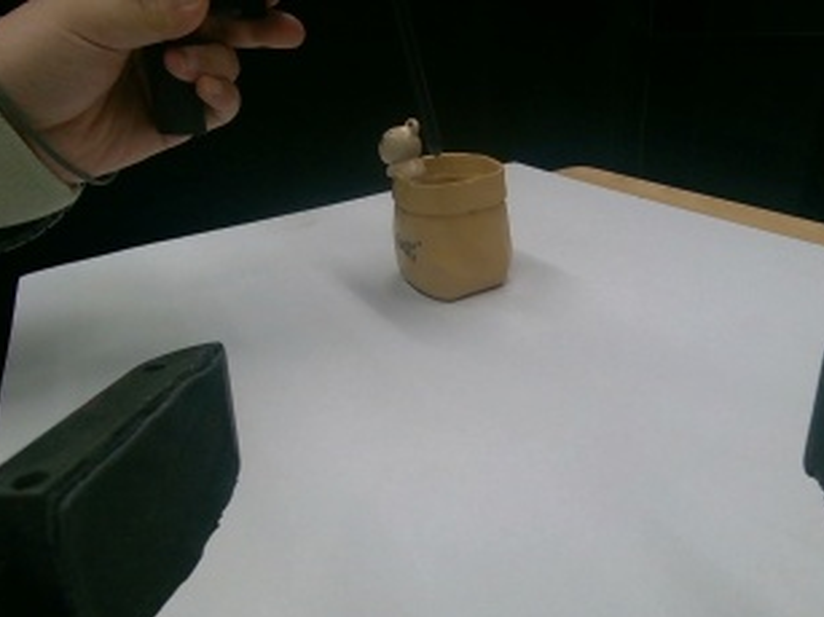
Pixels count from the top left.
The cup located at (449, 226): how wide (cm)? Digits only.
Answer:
7.2
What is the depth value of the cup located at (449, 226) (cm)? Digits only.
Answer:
35.2
